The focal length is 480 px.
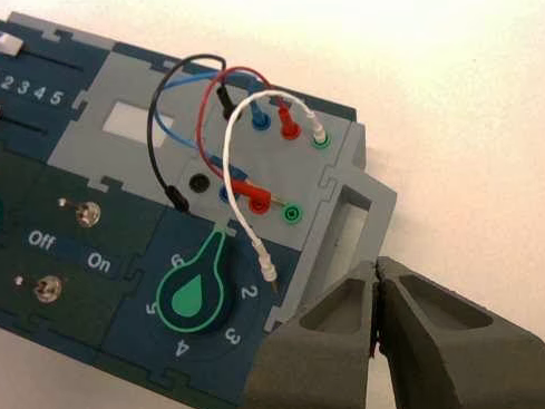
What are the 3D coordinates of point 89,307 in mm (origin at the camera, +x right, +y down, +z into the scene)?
(-114, 65, 323)

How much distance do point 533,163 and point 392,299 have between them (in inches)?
13.15

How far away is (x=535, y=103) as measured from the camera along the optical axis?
39.2 cm

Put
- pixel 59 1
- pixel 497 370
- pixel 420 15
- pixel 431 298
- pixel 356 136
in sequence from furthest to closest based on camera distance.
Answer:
pixel 59 1 > pixel 420 15 > pixel 356 136 > pixel 431 298 > pixel 497 370

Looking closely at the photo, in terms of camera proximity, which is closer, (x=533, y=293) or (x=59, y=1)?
(x=533, y=293)

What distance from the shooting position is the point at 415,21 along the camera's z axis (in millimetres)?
440

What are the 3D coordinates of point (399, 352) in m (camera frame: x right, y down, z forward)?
(0.030, 0.035, 0.110)

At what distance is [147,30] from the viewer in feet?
1.623

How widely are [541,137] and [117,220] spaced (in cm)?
34.5

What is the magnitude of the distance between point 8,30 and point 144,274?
240 millimetres

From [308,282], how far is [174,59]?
0.651ft

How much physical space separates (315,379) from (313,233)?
0.237 metres

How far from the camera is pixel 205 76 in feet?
1.144

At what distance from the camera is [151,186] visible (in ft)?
1.121

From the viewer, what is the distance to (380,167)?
403 millimetres

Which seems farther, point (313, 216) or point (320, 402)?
point (313, 216)

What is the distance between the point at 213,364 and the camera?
11.60 inches

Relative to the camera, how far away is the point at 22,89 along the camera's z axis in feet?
1.270

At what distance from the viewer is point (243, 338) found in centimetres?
29.5

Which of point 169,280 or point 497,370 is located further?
point 169,280

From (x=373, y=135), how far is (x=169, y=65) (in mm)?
177

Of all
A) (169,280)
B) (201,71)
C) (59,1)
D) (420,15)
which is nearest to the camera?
(169,280)

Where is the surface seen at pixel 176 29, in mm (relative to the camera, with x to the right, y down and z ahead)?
(-93, -175, 489)
